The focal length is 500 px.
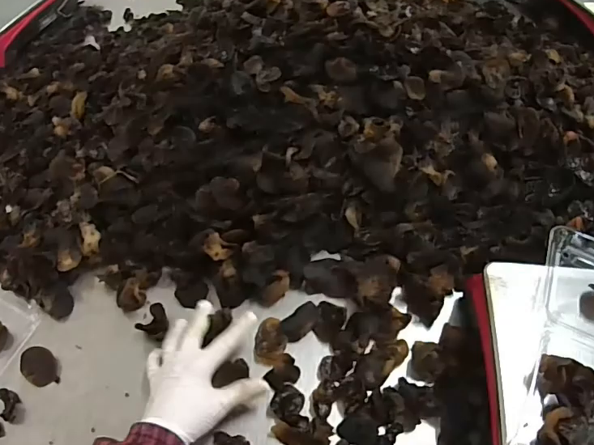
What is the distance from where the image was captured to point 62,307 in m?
0.570

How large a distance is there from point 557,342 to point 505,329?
0.052 m

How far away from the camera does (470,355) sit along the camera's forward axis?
0.483m

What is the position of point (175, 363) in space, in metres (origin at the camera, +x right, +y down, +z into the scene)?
(-0.119, 0.134, 0.459)

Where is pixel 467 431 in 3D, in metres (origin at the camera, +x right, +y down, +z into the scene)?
(0.171, 0.201, 0.440)

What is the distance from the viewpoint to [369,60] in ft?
2.009

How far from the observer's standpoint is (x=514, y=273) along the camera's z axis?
0.441 metres

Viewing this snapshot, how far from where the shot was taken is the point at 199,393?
1.413 feet

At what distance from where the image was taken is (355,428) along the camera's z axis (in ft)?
1.486

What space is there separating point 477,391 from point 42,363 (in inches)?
19.44

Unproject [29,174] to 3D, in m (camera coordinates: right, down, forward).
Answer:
(-0.415, -0.097, 0.702)

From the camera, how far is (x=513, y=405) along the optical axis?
1.193 feet

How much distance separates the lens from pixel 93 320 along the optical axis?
555 millimetres

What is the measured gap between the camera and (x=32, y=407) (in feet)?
1.633
